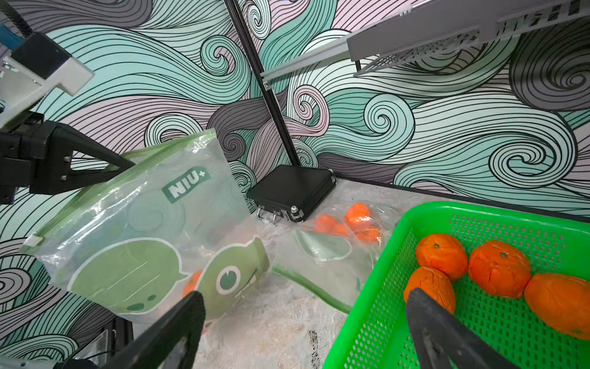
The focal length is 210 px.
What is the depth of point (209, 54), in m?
0.70
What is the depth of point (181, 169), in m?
0.28
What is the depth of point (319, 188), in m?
0.69
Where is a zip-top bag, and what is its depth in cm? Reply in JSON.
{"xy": [137, 230], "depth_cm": 25.7}
